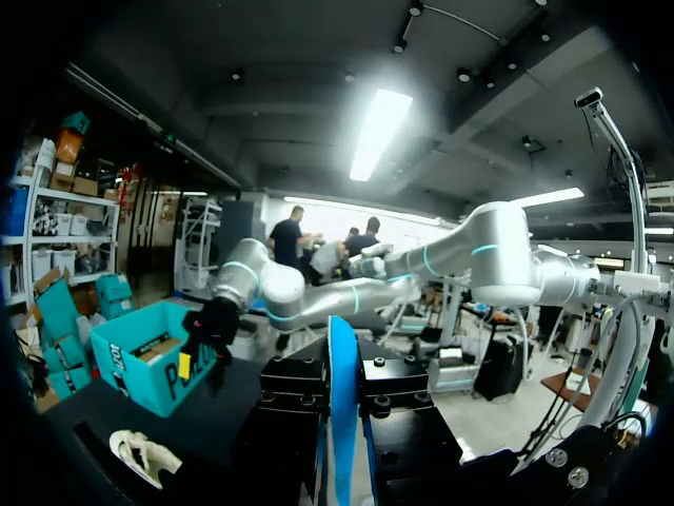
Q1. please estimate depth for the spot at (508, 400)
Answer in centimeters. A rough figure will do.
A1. 142 cm or so.

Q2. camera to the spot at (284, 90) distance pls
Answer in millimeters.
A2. I'd say 2332 mm.

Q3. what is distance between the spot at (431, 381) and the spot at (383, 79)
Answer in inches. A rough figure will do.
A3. ~129 in

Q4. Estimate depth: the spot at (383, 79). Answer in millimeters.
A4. Looks like 1977 mm.

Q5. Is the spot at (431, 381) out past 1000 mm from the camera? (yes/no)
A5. yes

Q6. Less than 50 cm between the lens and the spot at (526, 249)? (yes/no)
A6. yes

